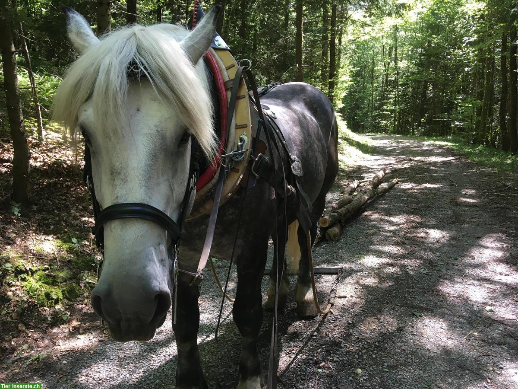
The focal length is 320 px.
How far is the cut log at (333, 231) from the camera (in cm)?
528.9
